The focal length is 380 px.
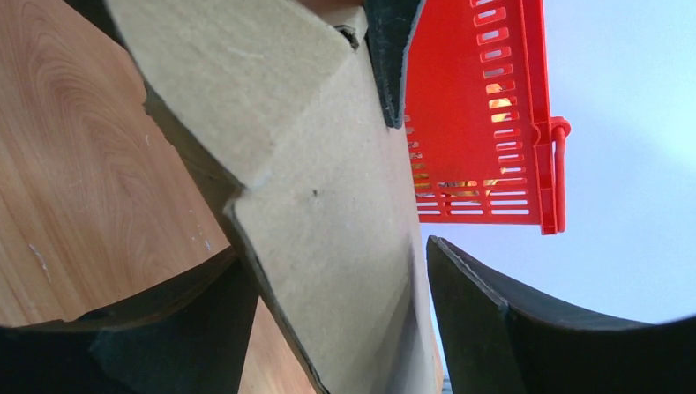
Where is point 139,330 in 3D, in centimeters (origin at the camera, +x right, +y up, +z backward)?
(-3.4, -2.2, -6.1)

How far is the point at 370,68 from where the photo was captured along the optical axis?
0.093 m

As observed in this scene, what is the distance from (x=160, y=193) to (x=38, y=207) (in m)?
0.067

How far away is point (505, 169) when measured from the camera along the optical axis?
39.0 centimetres

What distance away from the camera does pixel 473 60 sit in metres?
0.320

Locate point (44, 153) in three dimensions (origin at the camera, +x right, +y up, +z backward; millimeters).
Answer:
(-141, 20, -174)

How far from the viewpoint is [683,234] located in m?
0.639

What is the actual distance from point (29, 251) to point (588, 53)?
717mm

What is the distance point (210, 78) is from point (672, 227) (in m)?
0.821

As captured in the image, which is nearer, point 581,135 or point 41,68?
point 41,68

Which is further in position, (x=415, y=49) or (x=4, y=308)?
(x=415, y=49)

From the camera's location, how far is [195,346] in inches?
3.24

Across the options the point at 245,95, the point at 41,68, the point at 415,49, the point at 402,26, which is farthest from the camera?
the point at 415,49

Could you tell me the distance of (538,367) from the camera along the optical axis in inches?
2.44

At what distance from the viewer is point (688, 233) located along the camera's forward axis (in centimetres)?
63.6

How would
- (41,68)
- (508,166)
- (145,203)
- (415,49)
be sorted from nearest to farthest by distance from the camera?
(41,68) → (145,203) → (415,49) → (508,166)

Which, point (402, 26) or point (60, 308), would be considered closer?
point (402, 26)

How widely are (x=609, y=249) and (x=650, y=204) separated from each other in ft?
0.331

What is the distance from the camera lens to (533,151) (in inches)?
14.07

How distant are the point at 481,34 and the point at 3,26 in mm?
300

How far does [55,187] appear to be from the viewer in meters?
0.176

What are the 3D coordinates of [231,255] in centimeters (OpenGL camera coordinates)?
(-3.6, -1.8, -11.7)

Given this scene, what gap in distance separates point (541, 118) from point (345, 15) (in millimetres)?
303
